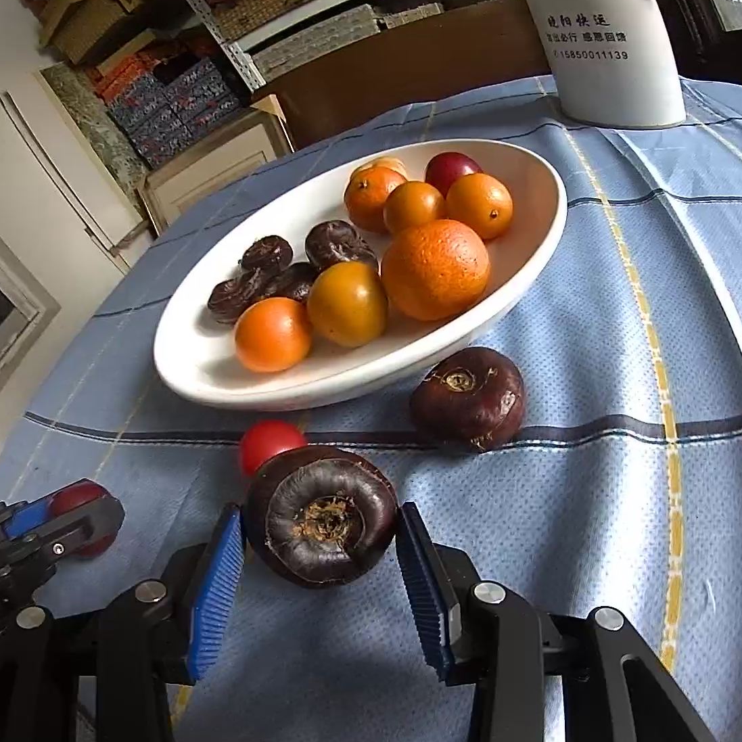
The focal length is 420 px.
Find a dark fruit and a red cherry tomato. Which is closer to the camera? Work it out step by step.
Dark fruit: pixel (320, 507), depth ≈ 11.4 cm
Red cherry tomato: pixel (264, 439), depth ≈ 15.9 cm
Comparison: 11.4 < 15.9
Closer: dark fruit
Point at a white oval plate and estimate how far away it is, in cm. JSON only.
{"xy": [197, 364], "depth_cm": 23.2}
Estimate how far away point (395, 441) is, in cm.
16.0
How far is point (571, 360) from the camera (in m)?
0.142
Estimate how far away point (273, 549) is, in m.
0.110
